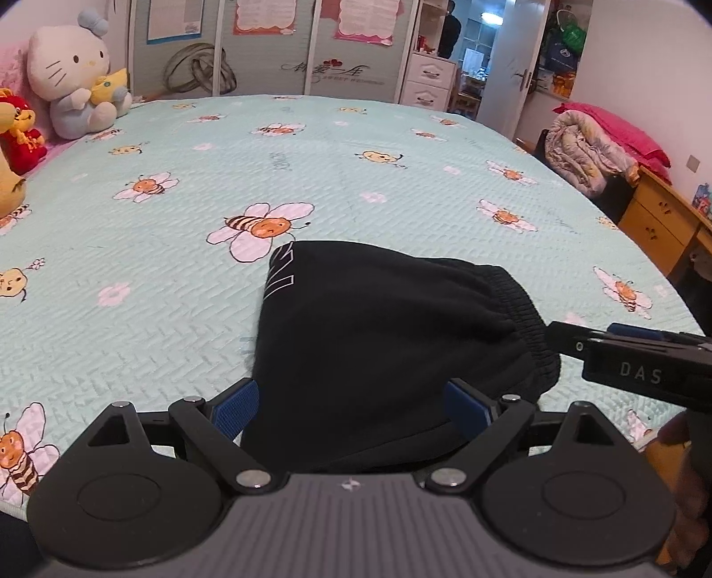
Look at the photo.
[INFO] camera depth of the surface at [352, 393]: 0.25 meters
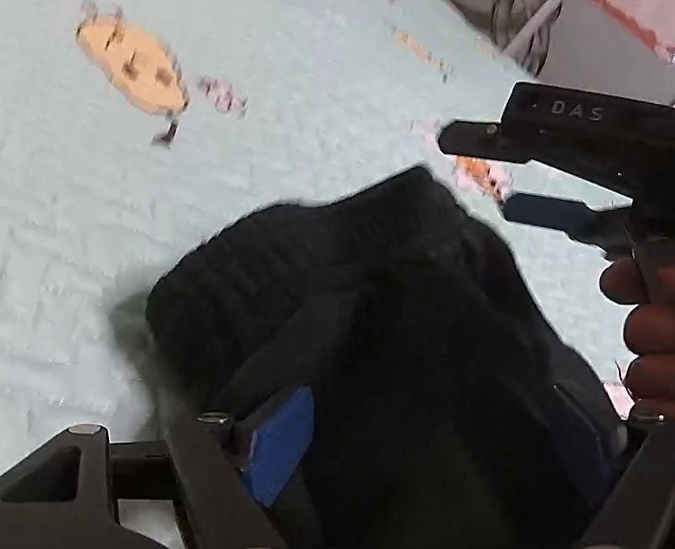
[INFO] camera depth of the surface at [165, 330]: 0.18 meters
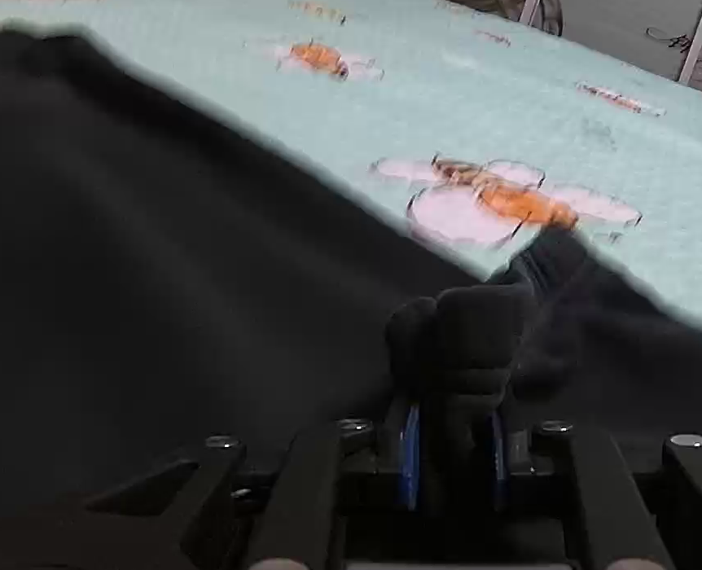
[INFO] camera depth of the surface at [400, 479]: 0.09 meters
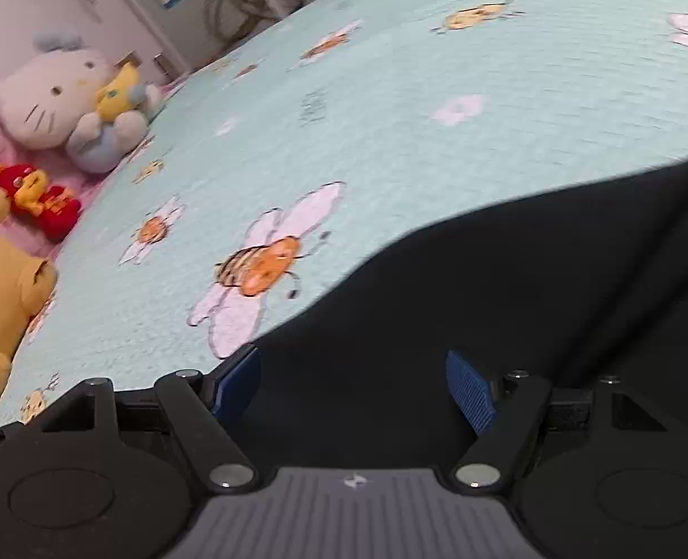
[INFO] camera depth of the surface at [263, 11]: 1.94 meters
